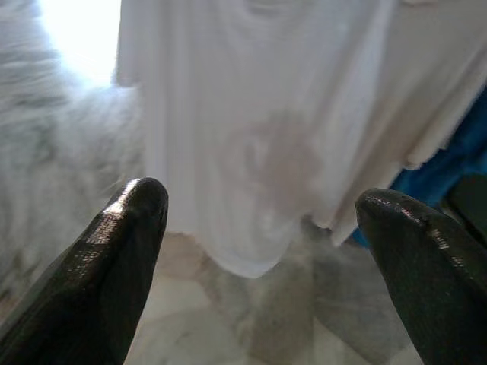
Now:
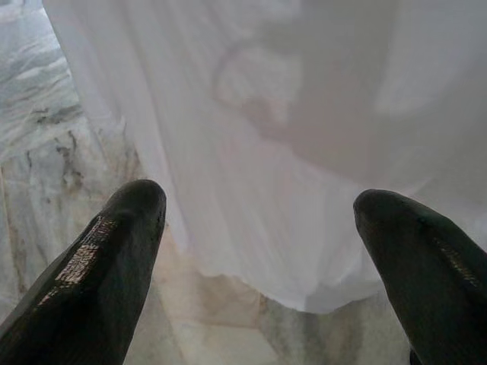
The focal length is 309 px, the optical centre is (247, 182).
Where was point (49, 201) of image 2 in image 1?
[20, 166]
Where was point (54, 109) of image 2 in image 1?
[36, 97]
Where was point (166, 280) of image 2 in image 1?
hidden
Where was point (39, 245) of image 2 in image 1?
[4, 201]
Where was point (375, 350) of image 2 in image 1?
[287, 303]
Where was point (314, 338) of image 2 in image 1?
[242, 291]
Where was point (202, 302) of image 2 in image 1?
hidden
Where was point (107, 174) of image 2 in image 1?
[80, 153]
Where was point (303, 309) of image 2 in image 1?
[236, 264]
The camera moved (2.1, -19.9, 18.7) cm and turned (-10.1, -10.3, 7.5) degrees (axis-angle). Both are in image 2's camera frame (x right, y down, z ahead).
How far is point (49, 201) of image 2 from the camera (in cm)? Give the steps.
In image 1: (20, 166)
Lens distortion: small
Without the rotation = (20, 166) rotated by (10.1, 10.3, -7.5) degrees = (90, 139)
Parallax in y = 139 − 201 = -62 px
Pixels from centre = 139 − 182 = -43 px
Depth = (focal length × move down − pixels from centre × move ahead) ÷ parallax = (309 × (-19.9) − (-43) × 18.7) ÷ (-62) = (-6149.1 − (-804.1)) ÷ (-62) = -5345 ÷ (-62) = 86.2 cm
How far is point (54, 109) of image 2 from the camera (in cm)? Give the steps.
In image 1: (36, 97)
Lens distortion: small
Without the rotation = (36, 97) rotated by (10.1, 10.3, -7.5) degrees = (89, 71)
Parallax in y = 71 − 109 = -38 px
Pixels from centre = 71 − 182 = -111 px
Depth = (focal length × move down − pixels from centre × move ahead) ÷ parallax = (309 × (-19.9) − (-111) × 18.7) ÷ (-38) = (-6149.1 − (-2075.7)) ÷ (-38) = -4073.4 ÷ (-38) = 107.2 cm
